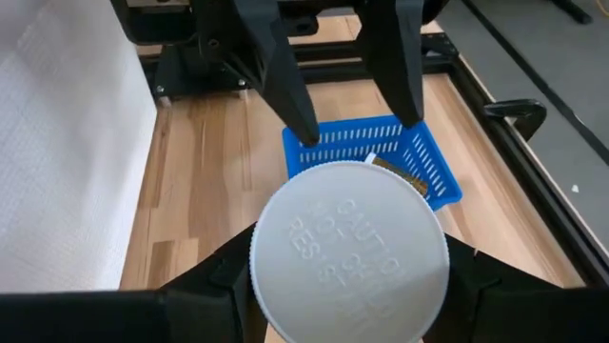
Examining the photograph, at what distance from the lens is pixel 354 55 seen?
48.7cm

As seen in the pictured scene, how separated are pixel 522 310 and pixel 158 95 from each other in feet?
1.431

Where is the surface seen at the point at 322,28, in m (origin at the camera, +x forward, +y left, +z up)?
(0.544, -0.020, 0.256)

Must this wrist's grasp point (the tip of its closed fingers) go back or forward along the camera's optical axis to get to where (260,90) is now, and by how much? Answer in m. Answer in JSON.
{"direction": "forward", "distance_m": 0.030}

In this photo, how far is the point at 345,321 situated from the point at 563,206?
0.370 m

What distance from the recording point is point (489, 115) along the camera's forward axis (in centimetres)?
39.6

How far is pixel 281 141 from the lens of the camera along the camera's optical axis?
0.386m

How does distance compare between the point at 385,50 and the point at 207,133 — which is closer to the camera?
the point at 385,50

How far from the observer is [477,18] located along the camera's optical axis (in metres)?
2.339

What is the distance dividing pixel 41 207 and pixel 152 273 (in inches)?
5.00

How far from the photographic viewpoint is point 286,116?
5.14 inches

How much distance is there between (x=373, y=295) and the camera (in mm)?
65

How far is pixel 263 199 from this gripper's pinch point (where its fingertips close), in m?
0.236

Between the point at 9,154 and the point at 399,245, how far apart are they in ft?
0.664

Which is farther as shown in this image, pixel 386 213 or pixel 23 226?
pixel 23 226

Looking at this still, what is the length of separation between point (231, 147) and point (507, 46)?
7.946 ft

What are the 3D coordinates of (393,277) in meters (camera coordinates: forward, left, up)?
(0.066, -0.018, -0.022)

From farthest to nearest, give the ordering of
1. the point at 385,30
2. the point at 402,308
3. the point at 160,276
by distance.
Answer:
the point at 160,276 > the point at 385,30 > the point at 402,308

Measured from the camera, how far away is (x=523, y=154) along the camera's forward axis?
0.365 m

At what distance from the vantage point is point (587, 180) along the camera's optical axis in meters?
1.442

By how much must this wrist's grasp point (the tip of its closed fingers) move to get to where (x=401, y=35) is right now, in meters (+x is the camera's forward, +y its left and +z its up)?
(0.030, -0.030, 0.081)

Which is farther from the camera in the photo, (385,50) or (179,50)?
(179,50)

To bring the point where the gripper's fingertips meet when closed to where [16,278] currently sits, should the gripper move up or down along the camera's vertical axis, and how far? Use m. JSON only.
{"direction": "down", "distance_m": 0.038}

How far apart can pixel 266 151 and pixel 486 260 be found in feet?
1.062

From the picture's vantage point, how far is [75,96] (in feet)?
0.724

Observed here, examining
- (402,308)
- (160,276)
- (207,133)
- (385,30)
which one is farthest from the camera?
(207,133)

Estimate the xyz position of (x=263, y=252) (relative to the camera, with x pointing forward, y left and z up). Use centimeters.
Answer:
(6.8, 1.0, -1.8)
